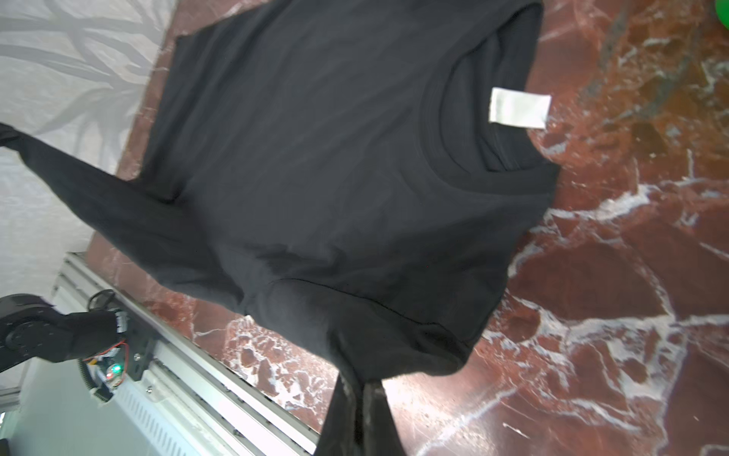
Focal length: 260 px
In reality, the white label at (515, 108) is 31 mm wide.
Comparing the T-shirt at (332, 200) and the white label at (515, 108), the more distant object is the T-shirt.
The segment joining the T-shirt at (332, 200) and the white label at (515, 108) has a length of 196 mm.
